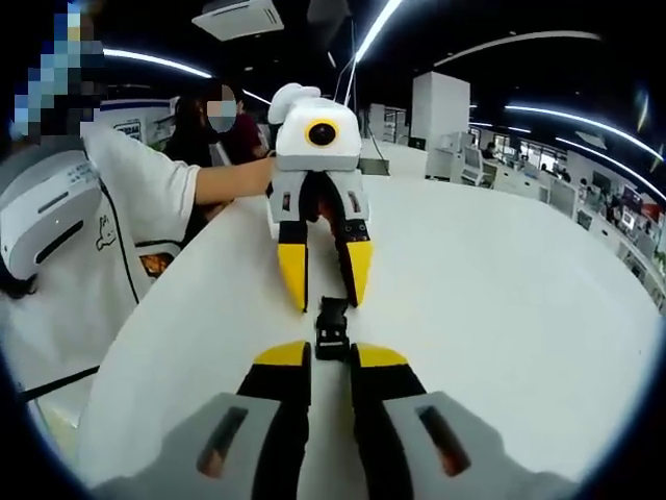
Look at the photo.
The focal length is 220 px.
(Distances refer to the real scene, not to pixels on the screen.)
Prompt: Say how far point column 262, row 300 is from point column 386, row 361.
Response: about 0.11 m

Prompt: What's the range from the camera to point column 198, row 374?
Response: about 0.10 m

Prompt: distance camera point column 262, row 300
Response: about 0.16 m

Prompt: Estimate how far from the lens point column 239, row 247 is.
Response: about 0.23 m

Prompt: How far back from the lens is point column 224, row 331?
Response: about 0.13 m

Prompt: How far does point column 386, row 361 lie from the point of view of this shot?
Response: about 0.09 m

